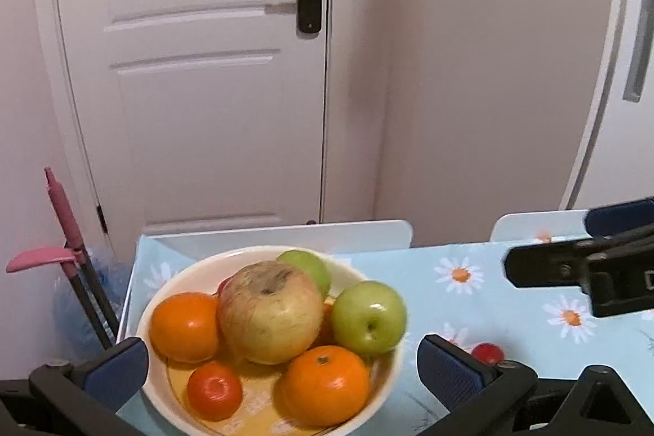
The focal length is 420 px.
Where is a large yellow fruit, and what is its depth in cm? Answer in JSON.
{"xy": [271, 306], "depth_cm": 26.2}
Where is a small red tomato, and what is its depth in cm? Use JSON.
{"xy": [214, 395], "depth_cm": 26.2}
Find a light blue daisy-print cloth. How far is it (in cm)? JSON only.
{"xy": [455, 290], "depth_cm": 38.3}
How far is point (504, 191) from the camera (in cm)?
67.1
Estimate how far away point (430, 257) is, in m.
0.419
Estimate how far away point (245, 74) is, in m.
1.123
